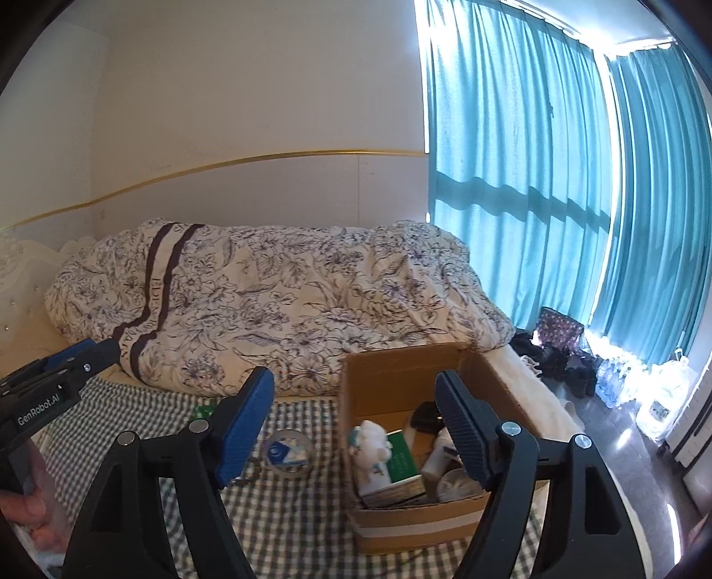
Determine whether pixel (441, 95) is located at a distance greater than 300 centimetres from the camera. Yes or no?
No.

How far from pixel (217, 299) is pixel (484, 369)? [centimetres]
72.7 centimetres.

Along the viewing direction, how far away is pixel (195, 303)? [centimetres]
74.6 centimetres.

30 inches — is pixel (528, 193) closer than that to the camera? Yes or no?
No.

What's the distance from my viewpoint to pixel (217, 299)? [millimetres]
757 millimetres.

